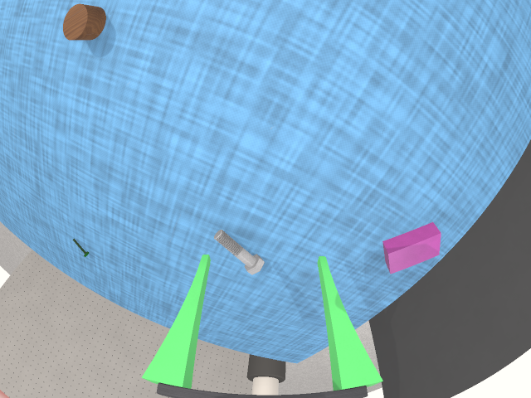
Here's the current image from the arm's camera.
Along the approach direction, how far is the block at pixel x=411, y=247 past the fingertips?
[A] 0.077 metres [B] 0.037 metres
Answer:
B
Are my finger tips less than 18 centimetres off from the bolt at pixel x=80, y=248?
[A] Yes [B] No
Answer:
B
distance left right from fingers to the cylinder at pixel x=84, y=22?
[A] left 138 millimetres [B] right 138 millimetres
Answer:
A
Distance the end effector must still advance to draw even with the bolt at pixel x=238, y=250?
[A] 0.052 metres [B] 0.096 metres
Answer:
A
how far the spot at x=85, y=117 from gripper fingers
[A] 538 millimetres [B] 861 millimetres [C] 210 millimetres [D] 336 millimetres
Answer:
C
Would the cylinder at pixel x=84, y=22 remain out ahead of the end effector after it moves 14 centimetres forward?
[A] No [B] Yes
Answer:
A
